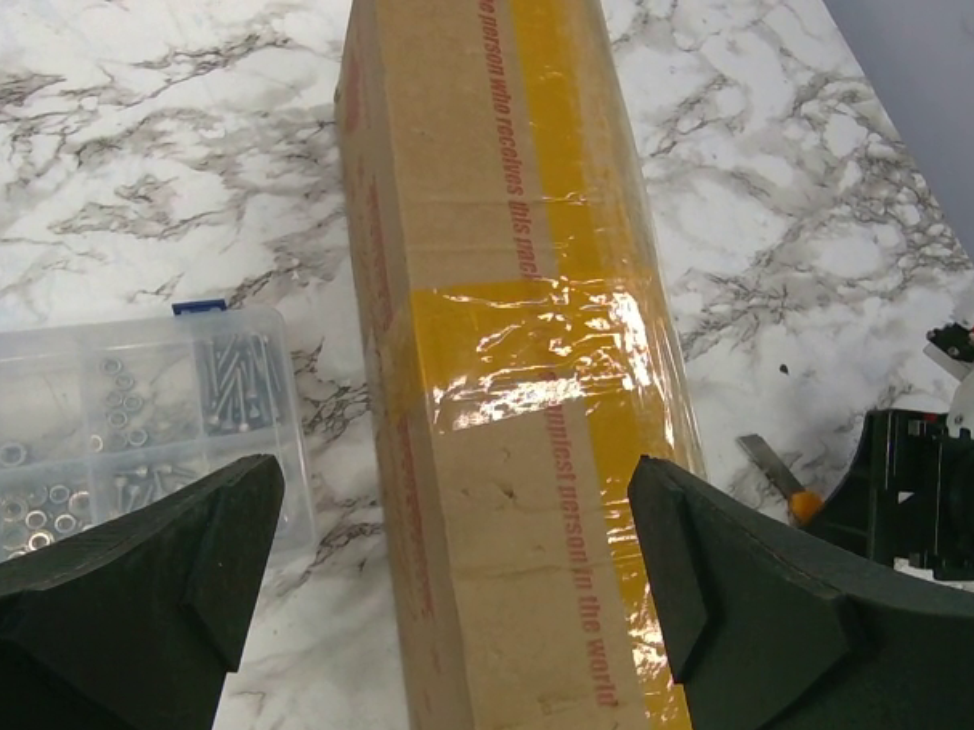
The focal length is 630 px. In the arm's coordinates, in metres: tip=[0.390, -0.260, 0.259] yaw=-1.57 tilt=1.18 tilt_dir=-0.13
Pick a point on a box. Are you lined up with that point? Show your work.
Box: pixel (527, 381)
Where the gripper would land if lowered straight down: (345, 536)
Offset right in the image ~ 0.057 m
Offset up in the image ~ 0.057 m
Image right, in the arm's axes = (cos(yaw), sin(yaw)) = (cos(-1.57), sin(-1.57)) = (0.001, -1.000)
Image up, in the arm's axes = (-sin(yaw), cos(yaw)) = (1.000, 0.001)
Move = offset right * image right + offset up * image up = 0.057 * (0.001, -1.000) + 0.057 * (1.000, 0.001) = (0.057, -0.057) m
Target = tip + move = (0.390, -0.260) + (0.057, -0.057) = (0.447, -0.317) m
Length of the move = sqrt(0.057**2 + (-0.057)**2) = 0.081 m
Lined up (within 0.02 m)? 0.081 >= 0.02, so no
